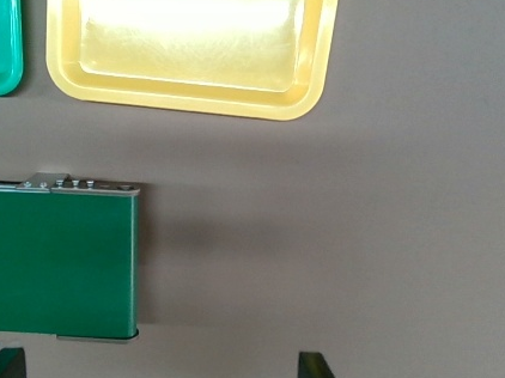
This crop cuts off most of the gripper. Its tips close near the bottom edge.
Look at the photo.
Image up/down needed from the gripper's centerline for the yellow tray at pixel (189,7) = up
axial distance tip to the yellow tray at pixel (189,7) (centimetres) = 31.1
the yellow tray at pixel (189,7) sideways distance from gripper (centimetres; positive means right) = 0.7
